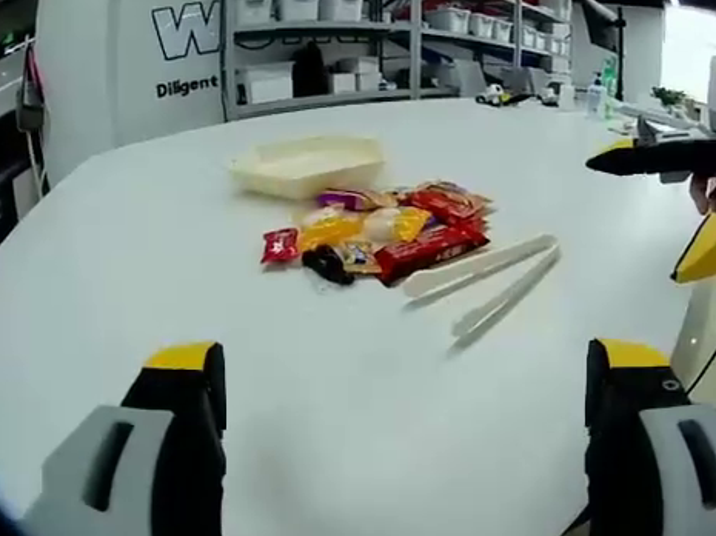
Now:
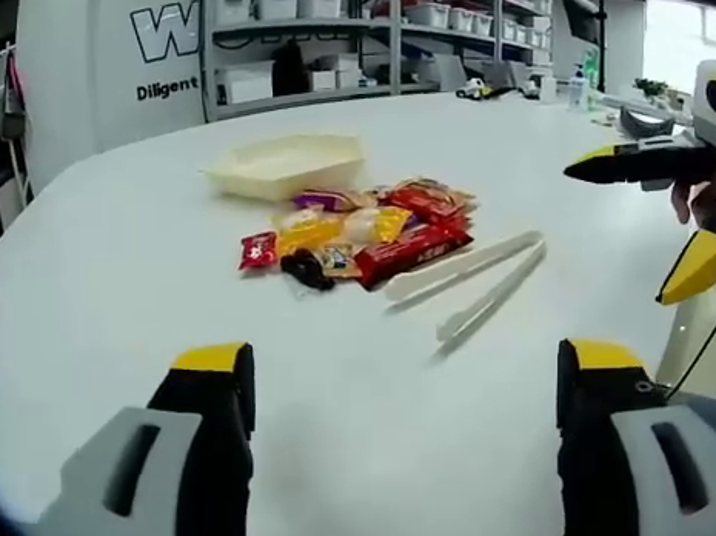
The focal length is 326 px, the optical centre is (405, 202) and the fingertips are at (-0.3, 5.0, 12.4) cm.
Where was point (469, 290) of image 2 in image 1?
[485, 289]
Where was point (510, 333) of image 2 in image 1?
[524, 332]
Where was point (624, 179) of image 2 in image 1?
[643, 171]
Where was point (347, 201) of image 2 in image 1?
[367, 200]
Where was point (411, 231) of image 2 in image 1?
[430, 232]
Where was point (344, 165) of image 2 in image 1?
[364, 166]
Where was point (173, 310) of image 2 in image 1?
[192, 301]
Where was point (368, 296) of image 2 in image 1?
[387, 292]
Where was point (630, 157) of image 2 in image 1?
[648, 150]
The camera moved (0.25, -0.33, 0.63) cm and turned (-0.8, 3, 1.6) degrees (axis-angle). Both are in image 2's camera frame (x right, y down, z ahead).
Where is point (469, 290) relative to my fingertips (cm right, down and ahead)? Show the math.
Match in image 1: (485, 289)
Lens distortion: small
Corrected for the turn = (485, 289) rotated by (0.8, -3, -1.6) degrees = (469, 281)
Parallax in y = 281 - 290 = -9 px, too small to triangulate
Depth: about 20.9 cm
Right of the camera: about 4.3 cm
Down from the camera: about 5.9 cm
Offset = (right, down, depth) - fingertips = (4.3, 5.9, 20.9) - (-0.3, 5.0, 12.4) = (4.6, 0.9, 8.5) cm
Between the fingers? no
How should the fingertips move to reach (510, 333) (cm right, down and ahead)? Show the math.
Match in image 1: (524, 332)
Lens distortion: too large to triangulate
Depth: about 17.1 cm
Right of the camera: about 6.1 cm
Down from the camera: about 7.6 cm
Offset = (right, down, depth) - fingertips = (6.1, 7.6, 17.1) - (-0.3, 5.0, 12.4) = (6.4, 2.6, 4.7) cm
Between the fingers? no
